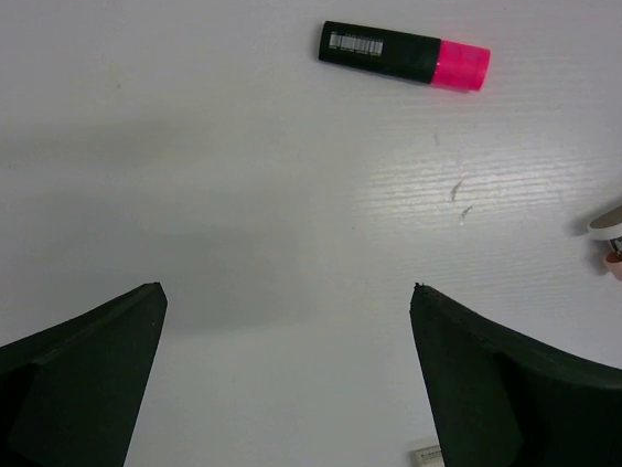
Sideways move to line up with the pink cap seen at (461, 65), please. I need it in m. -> Right: 0.105 m
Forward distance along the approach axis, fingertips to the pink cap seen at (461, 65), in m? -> 0.167 m
